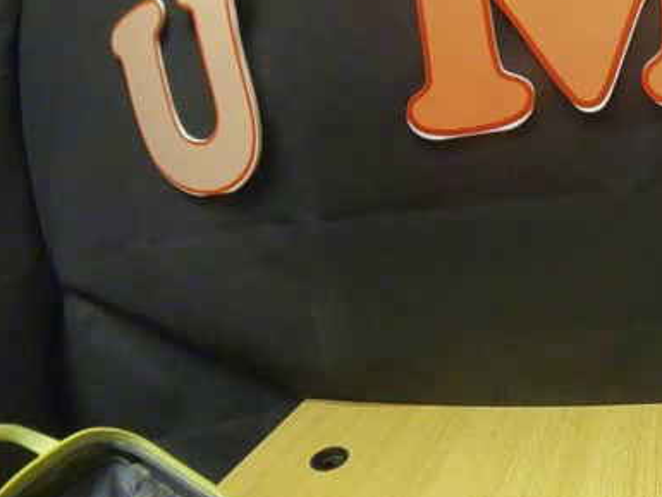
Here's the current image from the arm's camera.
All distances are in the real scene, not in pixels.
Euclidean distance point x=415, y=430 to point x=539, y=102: 464 millimeters
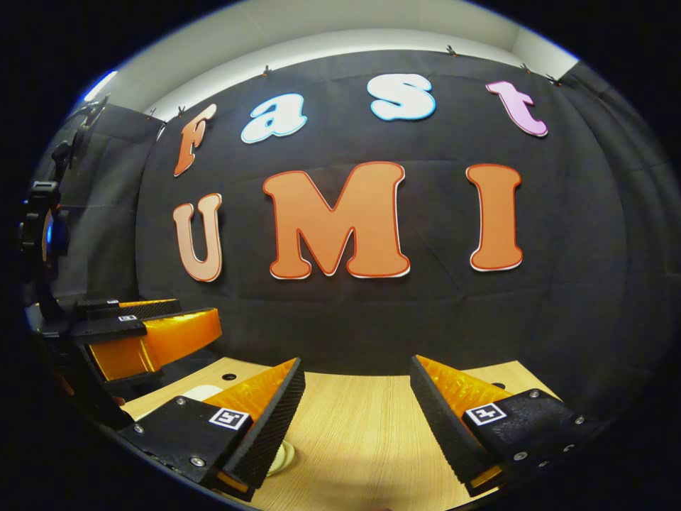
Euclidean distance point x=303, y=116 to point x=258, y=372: 938 millimeters
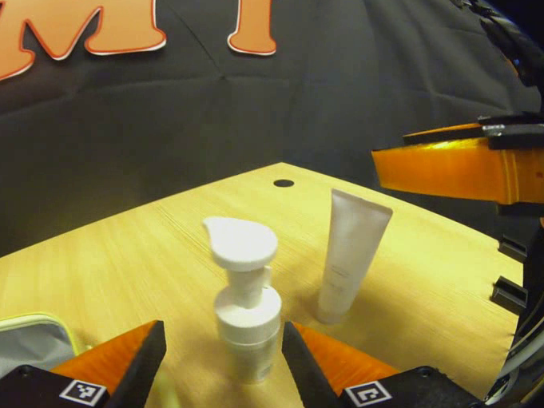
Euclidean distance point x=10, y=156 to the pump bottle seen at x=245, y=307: 516 millimeters
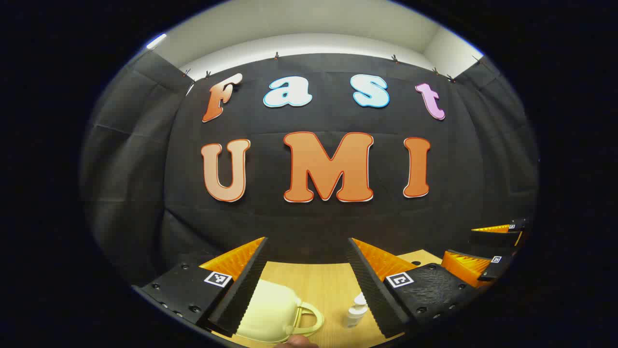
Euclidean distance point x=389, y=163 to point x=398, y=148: 92 millimeters
